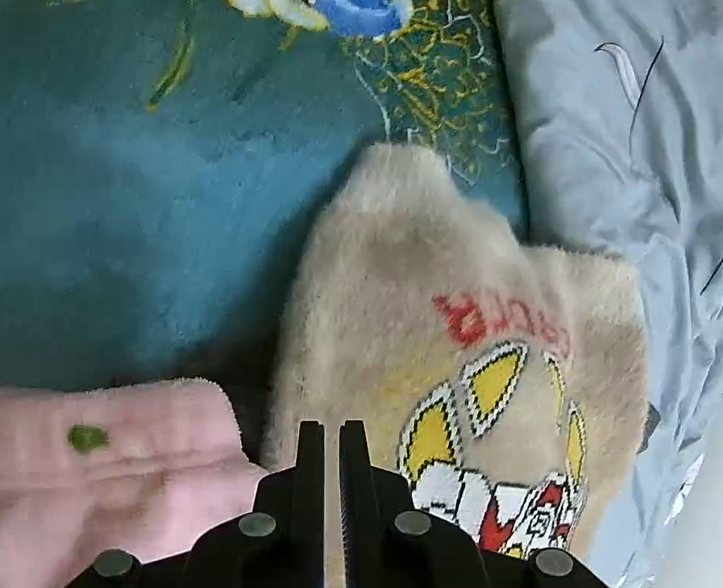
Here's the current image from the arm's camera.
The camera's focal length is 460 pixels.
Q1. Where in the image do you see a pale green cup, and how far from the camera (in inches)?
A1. I don't see any pale green cup in this image.

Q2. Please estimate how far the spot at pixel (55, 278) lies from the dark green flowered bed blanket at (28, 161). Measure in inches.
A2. Around 2.4 inches.

